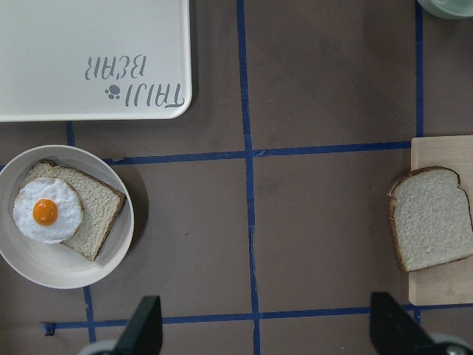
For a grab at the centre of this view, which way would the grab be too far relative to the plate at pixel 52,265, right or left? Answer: right
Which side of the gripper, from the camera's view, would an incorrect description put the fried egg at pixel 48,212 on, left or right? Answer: right
